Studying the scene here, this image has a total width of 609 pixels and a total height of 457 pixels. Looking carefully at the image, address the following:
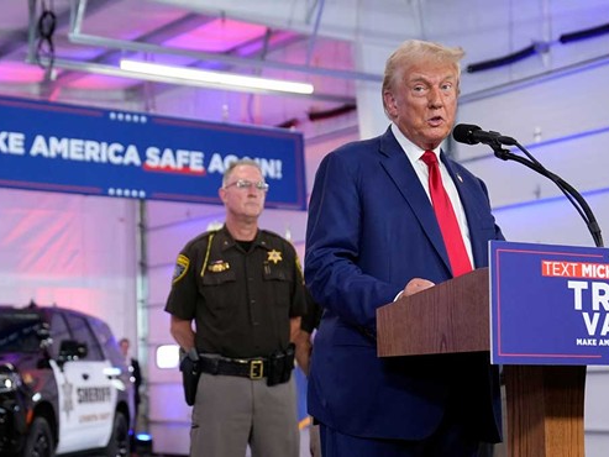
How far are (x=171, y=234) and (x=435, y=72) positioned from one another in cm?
1745

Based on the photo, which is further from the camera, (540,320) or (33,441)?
(33,441)

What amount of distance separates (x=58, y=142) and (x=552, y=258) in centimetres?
1084

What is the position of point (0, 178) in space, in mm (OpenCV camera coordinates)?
(-2976, -490, 12703)

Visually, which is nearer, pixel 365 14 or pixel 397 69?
pixel 397 69

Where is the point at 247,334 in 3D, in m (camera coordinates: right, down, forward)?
(-0.30, 0.56, 6.91)

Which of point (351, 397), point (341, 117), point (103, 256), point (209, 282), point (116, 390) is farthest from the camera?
point (103, 256)

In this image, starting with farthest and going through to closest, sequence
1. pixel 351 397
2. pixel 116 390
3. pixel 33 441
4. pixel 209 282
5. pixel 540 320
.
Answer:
1. pixel 116 390
2. pixel 33 441
3. pixel 209 282
4. pixel 351 397
5. pixel 540 320

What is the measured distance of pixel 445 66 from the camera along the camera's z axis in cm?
345

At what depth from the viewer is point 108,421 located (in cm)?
1335

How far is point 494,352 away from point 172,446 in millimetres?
18480

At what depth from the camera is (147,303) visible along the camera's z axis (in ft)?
69.5

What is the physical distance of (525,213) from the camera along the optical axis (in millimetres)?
14169

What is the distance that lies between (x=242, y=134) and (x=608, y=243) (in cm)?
419

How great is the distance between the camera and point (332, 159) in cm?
346

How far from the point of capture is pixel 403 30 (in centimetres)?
1568

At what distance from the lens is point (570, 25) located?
1373 centimetres

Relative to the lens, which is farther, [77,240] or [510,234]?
[77,240]

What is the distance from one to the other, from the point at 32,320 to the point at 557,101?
233 inches

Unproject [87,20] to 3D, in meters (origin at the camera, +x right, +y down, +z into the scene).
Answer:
(-2.81, -2.69, 16.78)

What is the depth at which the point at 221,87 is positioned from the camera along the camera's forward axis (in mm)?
13902

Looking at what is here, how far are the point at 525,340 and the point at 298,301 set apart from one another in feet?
15.7

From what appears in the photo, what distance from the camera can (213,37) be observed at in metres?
17.5
